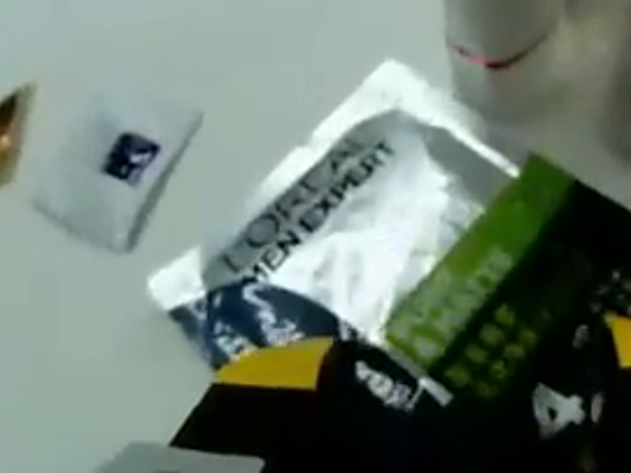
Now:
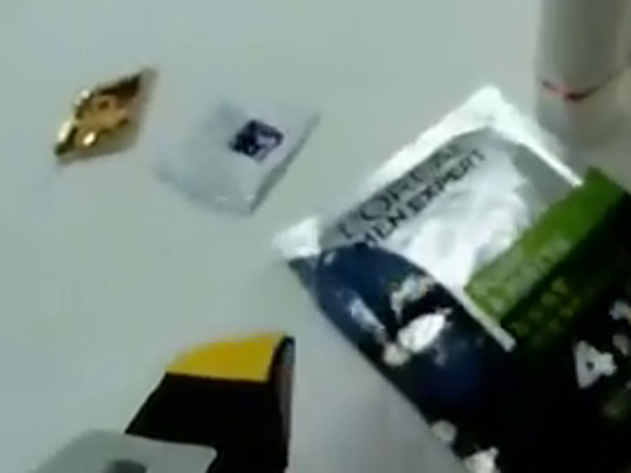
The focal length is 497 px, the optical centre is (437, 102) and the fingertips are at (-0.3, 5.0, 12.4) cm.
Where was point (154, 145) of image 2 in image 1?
[33, 174]
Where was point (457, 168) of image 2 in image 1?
[357, 169]
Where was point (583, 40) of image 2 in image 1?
out of view
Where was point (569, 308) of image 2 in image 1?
[518, 344]
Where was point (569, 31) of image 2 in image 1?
out of view
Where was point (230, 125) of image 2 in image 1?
[105, 142]
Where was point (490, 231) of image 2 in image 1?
[405, 250]
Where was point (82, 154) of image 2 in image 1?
out of view
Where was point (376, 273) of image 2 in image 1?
[271, 318]
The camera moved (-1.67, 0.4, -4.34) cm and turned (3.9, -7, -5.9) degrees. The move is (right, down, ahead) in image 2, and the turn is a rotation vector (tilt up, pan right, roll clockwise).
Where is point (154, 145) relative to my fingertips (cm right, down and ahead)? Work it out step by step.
Match in image 1: (33, 174)
Lens distortion: too large to triangulate
Estimated depth ≈ 23.0 cm
Right of the camera ≈ -14.9 cm
Down from the camera ≈ 2.2 cm
From the fingertips = (right, down, depth) - fingertips = (-14.9, 2.2, 23.0) - (-0.3, 5.0, 12.4) = (-14.6, -2.8, 10.6) cm
Between the fingers? no
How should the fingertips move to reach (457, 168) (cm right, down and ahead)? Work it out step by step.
Match in image 1: (357, 169)
Lens distortion: small
Without the rotation = (357, 169) rotated by (-3.9, 7, 5.9) degrees = (410, 197)
Parallax in x = 410 - 457 = -47 px
Pixels from centre = 410 - 437 = -27 px
Depth = (focal length * move right - pixels from centre * move ahead) / parallax = (497 * (-1.67) - (-27) * (-4.34)) / (-47) = (-829.99 - 117.18) / (-47) = -947.17 / (-47) = 20.2 cm
Right of the camera = (x - centre x) * depth / focal length = (457 - 437) * 20.2 / 497 = 0.8 cm
Down from the camera = (y - centre y) * depth / focal length = (168 - 102) * 20.2 / 497 = 2.7 cm
From the fingertips = (right, down, depth) - fingertips = (0.8, 2.7, 20.2) - (-0.3, 5.0, 12.4) = (1.1, -2.3, 7.8) cm
Between the fingers? no
